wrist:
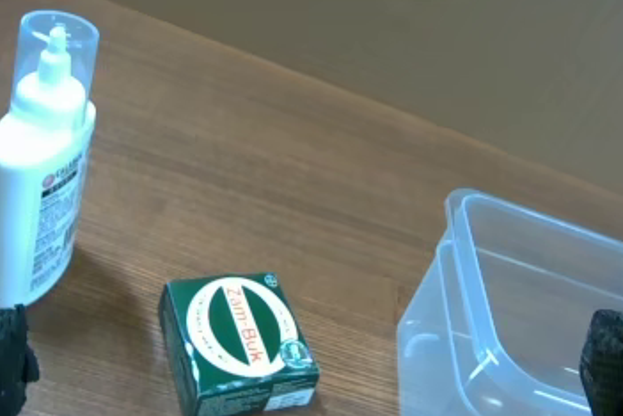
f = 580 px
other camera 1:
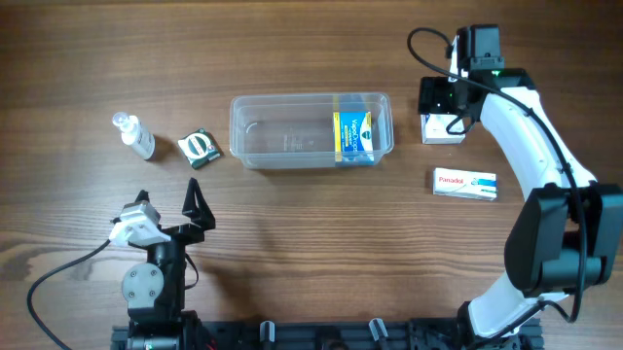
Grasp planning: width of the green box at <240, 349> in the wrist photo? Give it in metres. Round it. About 0.06 m across.
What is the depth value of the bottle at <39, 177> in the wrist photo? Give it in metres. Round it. Roughly 0.23 m from the viewpoint.
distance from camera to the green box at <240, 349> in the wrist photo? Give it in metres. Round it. 0.27 m, roughly.
